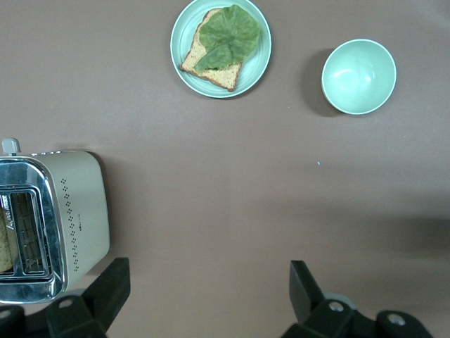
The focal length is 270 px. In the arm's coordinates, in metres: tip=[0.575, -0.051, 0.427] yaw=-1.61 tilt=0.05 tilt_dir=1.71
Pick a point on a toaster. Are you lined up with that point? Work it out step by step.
Toaster: at (53, 225)
Where the gripper would land: (232, 181)
Offset right in the picture ≈ -0.288 m
Offset up in the picture ≈ -0.046 m
Picture right, in the arm's axes = (cos(yaw), sin(yaw)) = (cos(-1.61), sin(-1.61)) = (-0.039, -0.999)
Picture up, in the arm's axes = (-sin(yaw), cos(yaw)) = (0.999, -0.039)
Move = offset right · picture right + offset up · picture up = -0.288 · (-0.039, -0.999) + (-0.046) · (0.999, -0.039) = (-0.035, 0.290) m
Goal = tip + move = (0.575, -0.051) + (-0.035, 0.290) = (0.540, 0.239) m
Distance to move = √((-0.035)² + 0.290²) = 0.292 m
Lined up (within 0.02 m)? 0.292 ≥ 0.02, so no
